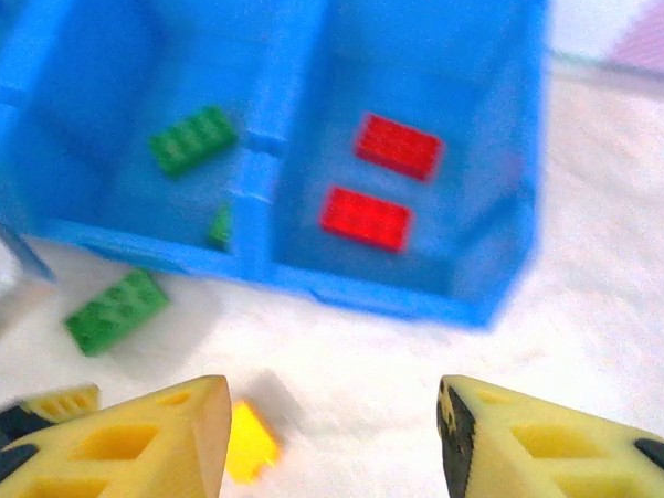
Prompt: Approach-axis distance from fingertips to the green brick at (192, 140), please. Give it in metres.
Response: The green brick at (192, 140): 0.268 metres.

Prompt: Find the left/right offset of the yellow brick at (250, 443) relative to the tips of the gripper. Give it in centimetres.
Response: Maybe 4.9 centimetres to the left.

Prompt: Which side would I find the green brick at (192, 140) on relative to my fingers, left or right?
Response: For the green brick at (192, 140), it's left.

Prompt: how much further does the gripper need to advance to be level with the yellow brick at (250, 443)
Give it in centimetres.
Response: About 11.3 centimetres, forward only.

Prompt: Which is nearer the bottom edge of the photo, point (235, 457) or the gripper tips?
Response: Point (235, 457) is nearer the bottom of the photo than the gripper tips.

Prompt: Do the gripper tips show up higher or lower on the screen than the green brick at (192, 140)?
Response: The gripper tips are lower in the photo.

